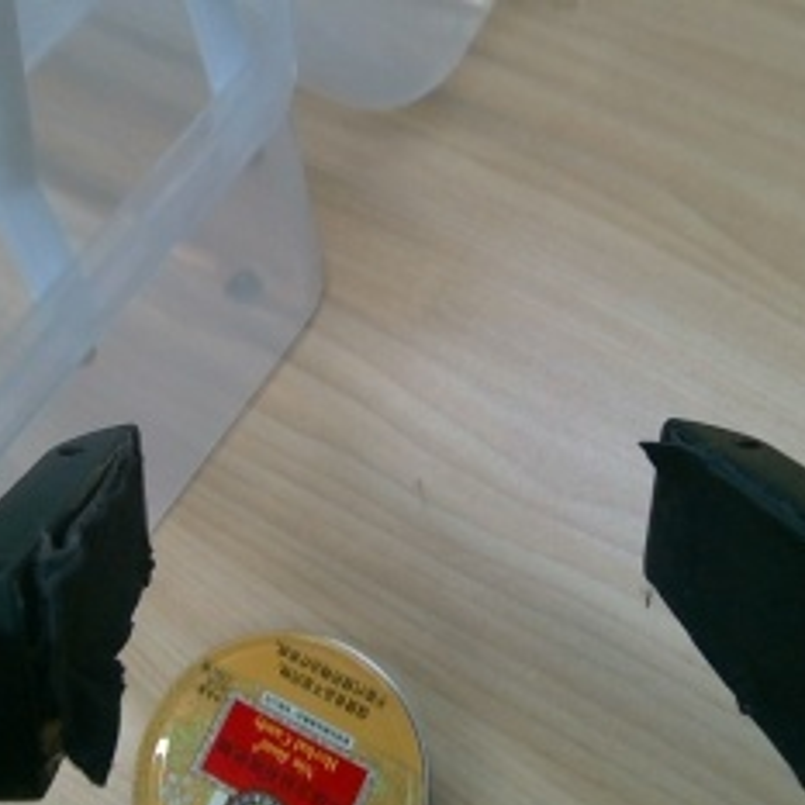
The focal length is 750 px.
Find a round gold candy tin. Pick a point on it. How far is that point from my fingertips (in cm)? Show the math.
Where the fingertips would meet: pixel (396, 458), depth ≈ 11.2 cm
Round gold candy tin: pixel (281, 751), depth ≈ 17.7 cm
Ahead = object depth - fingertip depth = 17.7 - 11.2 = 6.5 cm
Right of the fingertips ≈ -2.2 cm
Down from the fingertips ≈ 7.3 cm
Straight-line distance = √(ahead² + right² + down²) = √(6.5² + (-2.2)² + 7.3²) = 10.0 cm
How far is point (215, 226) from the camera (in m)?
0.179
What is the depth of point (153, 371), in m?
0.189
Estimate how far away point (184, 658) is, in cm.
21.0
